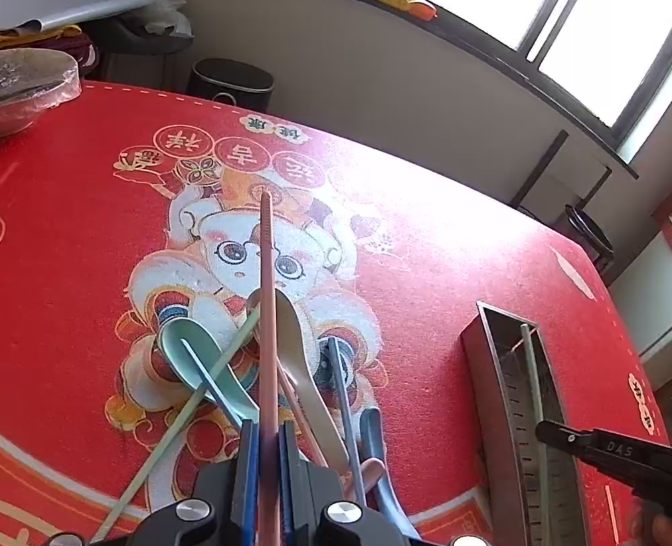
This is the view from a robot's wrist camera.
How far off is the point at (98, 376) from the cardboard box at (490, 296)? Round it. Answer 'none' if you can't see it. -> none
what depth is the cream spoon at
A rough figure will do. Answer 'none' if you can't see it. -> Approximately 295 mm.
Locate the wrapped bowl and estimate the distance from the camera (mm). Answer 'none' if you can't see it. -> (2, 87), 303 mm
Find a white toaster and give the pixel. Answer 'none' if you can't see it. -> none
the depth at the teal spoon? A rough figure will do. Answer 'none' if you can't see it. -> Approximately 243 mm.
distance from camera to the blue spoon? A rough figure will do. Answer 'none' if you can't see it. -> Approximately 270 mm.
